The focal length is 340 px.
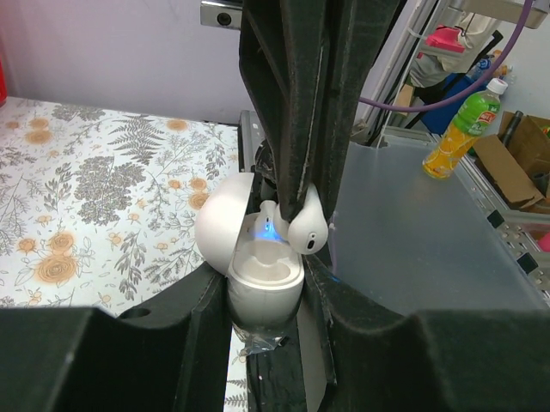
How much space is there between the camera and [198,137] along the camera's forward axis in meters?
0.664

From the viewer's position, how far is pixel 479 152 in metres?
2.015

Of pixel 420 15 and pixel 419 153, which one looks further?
pixel 419 153

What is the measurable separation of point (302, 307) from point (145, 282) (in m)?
0.373

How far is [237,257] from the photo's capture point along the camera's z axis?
10.3 cm

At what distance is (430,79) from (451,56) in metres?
0.195

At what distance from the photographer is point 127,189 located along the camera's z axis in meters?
0.530

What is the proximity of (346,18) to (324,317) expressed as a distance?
0.078m

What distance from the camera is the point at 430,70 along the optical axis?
144.3 centimetres

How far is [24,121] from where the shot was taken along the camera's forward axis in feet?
1.929

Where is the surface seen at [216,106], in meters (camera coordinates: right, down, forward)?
(-0.112, -0.223, 0.735)

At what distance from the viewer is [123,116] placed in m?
0.658

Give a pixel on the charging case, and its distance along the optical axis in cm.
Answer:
[265, 287], 9.4 cm

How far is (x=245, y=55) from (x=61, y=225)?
0.429 metres

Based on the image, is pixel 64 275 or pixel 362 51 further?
pixel 64 275

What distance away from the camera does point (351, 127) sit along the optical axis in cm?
10.1

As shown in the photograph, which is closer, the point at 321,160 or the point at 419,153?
the point at 321,160

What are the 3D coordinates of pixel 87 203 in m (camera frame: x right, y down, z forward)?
(-0.267, -0.008, 0.494)
